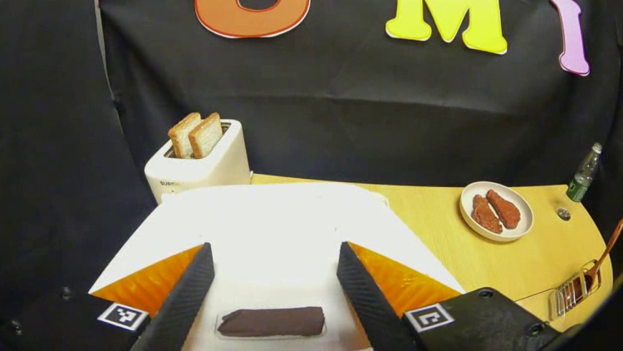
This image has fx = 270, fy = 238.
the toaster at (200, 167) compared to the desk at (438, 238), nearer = toaster
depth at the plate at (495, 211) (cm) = 48.4
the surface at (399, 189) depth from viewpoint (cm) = 58.2
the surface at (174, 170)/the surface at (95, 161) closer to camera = surface at (174, 170)
